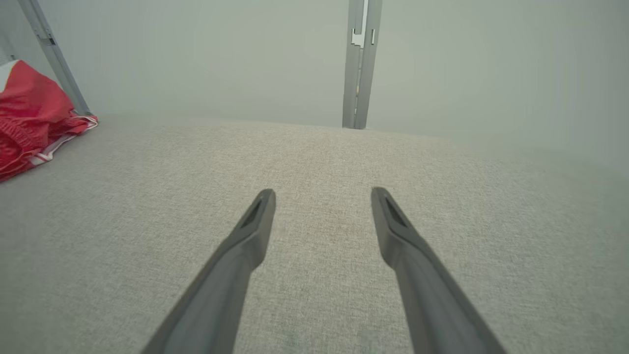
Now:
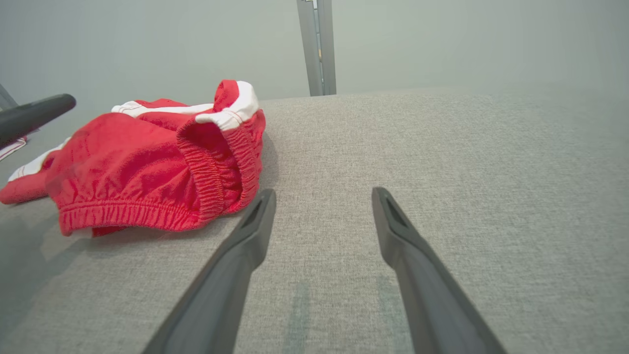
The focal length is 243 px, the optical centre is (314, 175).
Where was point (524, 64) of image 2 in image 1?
[540, 128]
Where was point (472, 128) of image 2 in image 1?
[488, 181]
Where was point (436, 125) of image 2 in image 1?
[458, 173]
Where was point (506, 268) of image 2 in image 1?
[503, 291]
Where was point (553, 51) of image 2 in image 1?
[568, 121]
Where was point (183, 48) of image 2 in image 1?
[238, 65]
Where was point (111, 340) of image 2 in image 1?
hidden
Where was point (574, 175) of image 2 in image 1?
[566, 232]
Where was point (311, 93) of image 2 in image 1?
[343, 124]
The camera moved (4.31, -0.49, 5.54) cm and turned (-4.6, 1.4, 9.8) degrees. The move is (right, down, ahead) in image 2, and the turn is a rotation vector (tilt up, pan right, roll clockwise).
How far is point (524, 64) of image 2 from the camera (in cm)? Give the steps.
Same point in image 1: (540, 128)
Lens distortion: too large to triangulate
Estimated depth ≈ 58.8 cm
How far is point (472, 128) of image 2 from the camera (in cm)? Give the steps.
Same point in image 1: (488, 181)
Lens distortion: small
Corrected for the turn = (488, 181) rotated by (4.6, -1.4, -9.8) degrees = (477, 133)
Disparity in x = 477 - 472 = 5 px, too small to triangulate
Estimated depth ≈ 25.0 cm
